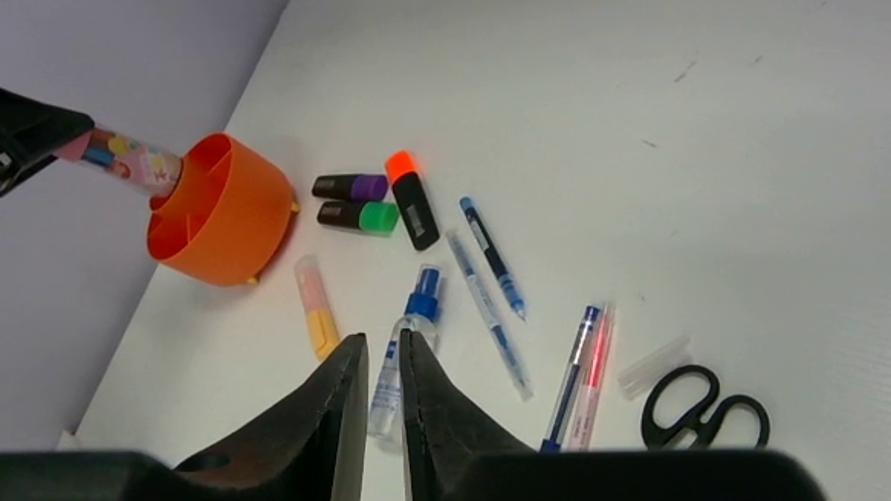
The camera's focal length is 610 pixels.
The separation between the fingertips and the purple highlighter measures 0.413 metres.
The separation between the fingertips and the blue thin pen near [482, 234] measures 0.305 metres.
